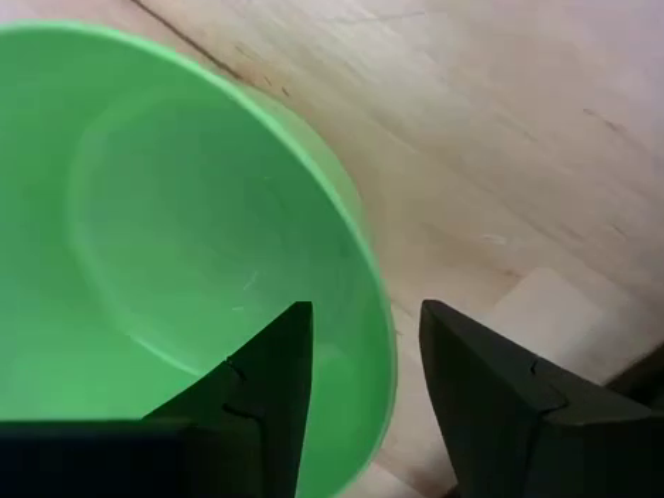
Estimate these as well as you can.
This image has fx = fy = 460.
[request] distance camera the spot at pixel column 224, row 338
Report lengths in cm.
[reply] 14.1
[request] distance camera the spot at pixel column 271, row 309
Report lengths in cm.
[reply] 13.3
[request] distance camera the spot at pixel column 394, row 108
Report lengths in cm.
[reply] 10.4
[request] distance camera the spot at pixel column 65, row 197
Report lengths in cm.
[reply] 12.8
